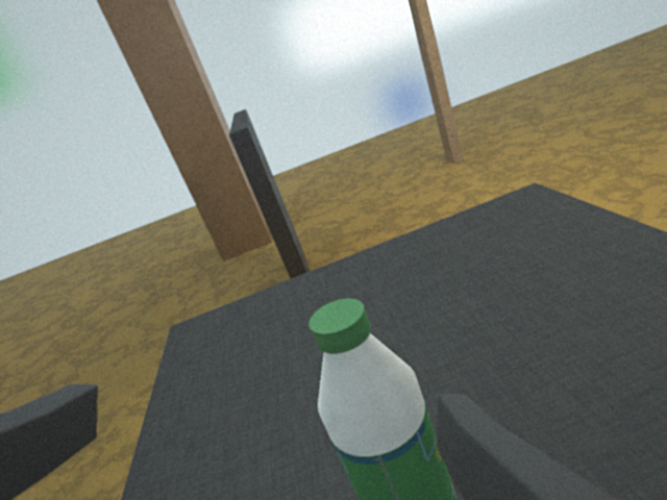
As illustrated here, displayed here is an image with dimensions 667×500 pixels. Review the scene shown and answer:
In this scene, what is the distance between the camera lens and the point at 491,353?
0.43 meters

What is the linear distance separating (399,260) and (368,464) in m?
0.43

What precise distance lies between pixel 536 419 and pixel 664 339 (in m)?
0.13

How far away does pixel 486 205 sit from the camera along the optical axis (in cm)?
72.3

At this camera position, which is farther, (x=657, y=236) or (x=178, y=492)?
(x=657, y=236)

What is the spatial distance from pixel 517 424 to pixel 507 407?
0.02m

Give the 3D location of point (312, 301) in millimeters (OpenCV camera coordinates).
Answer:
(-29, 70, 635)

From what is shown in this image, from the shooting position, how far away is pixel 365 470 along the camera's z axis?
251 mm

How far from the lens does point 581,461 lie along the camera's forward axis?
1.028 ft

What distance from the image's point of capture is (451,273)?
580 mm

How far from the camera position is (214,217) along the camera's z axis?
2847 mm

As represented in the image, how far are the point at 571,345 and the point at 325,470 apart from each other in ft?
0.78

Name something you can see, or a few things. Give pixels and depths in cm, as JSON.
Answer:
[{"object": "bottle", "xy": [375, 411], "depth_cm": 23.6}]

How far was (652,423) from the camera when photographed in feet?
1.05

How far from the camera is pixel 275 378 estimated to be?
1.667 ft

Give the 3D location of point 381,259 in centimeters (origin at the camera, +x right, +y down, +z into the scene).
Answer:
(7.0, 1.4, 67.6)

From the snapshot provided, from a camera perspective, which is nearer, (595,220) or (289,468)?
(289,468)
